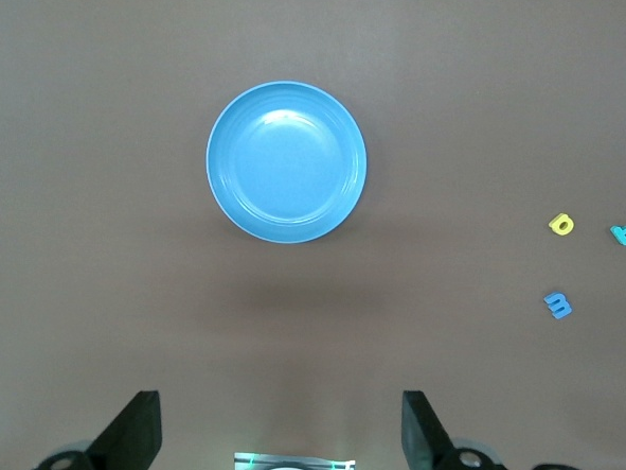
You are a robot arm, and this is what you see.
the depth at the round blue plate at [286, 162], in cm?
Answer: Looks like 52.3 centimeters.
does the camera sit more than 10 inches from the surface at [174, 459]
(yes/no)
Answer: Yes
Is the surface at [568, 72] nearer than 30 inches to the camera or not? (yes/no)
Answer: Yes
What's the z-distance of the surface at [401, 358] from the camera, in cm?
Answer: The depth is 59.6 centimeters.
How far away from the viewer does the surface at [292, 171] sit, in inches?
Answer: 20.7 inches from the camera.
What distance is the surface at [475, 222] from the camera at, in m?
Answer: It's about 0.545 meters away.
